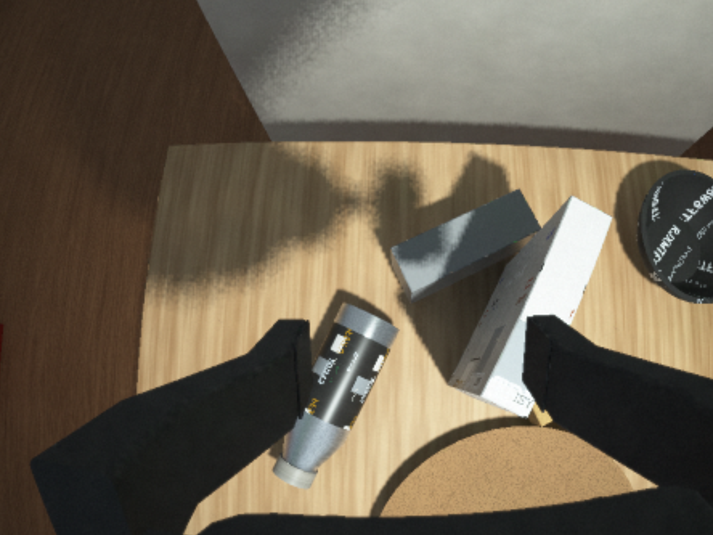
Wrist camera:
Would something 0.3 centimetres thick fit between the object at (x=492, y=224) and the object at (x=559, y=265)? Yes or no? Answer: Yes.
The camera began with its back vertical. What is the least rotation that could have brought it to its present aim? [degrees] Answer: 77°.
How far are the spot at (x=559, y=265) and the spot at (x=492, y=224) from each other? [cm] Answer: 11.2 centimetres.
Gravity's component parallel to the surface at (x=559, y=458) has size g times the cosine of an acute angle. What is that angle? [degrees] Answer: 63°.
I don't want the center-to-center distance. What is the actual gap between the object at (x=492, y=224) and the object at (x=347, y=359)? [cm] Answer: 2.3 centimetres.
